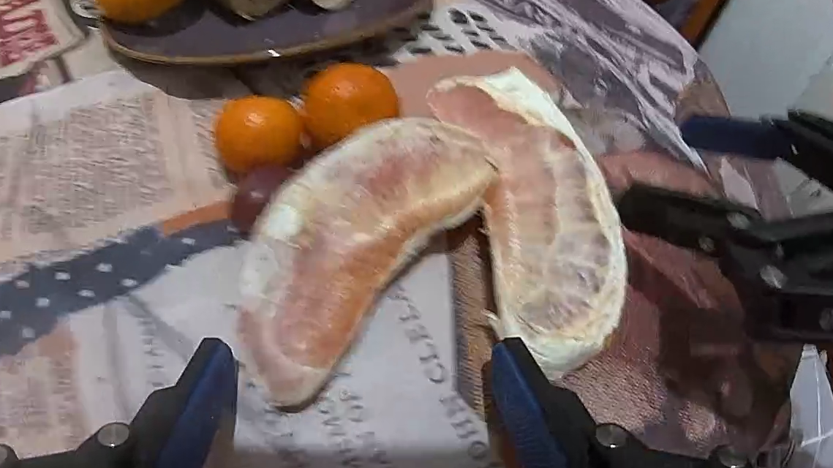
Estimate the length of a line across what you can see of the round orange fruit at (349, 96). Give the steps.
True span ≈ 3.5 cm
Edge pixels: (303, 117), (389, 80)
Span in pixels = √((389 − 303)² + (117 − 80)²) = 94 px
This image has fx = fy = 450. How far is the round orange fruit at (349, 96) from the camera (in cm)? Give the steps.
Distance from the camera = focal length × true span / span in pixels = 450 × 3.5 / 94 = 16.8 cm
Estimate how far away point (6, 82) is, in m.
0.171
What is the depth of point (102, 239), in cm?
14.2
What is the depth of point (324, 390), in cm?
12.1
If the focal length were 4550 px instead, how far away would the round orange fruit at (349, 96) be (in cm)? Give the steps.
Distance from the camera = focal length × true span / span in pixels = 4550 × 3.5 / 94 = 169.4 cm
